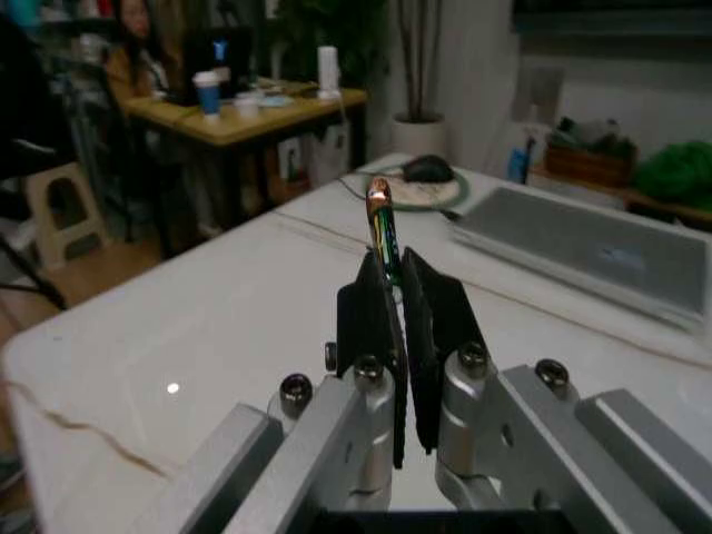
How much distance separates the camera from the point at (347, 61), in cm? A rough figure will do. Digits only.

243

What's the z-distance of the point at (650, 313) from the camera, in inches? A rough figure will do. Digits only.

16

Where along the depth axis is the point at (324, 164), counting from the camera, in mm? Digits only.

2714

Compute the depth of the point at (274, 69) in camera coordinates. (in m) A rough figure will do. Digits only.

2.74

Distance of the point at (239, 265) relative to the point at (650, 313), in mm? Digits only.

526

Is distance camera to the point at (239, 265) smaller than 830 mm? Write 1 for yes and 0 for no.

1

